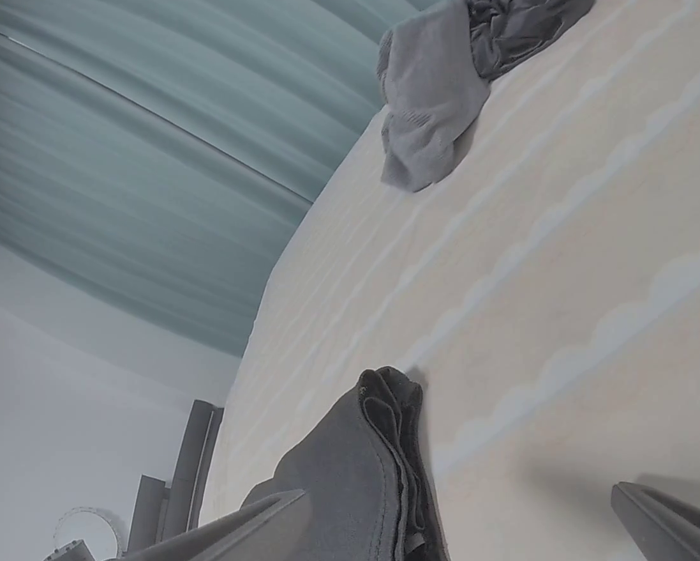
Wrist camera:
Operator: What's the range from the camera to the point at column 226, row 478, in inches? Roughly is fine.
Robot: 26
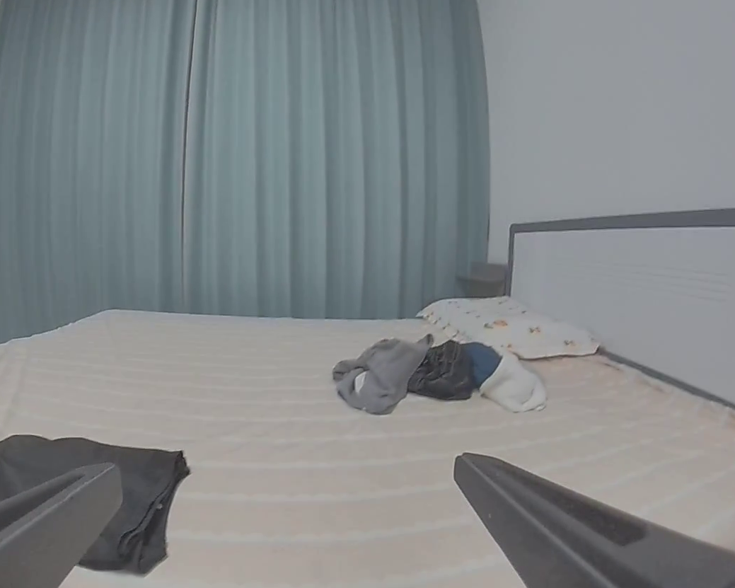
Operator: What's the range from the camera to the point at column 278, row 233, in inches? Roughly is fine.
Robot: 73
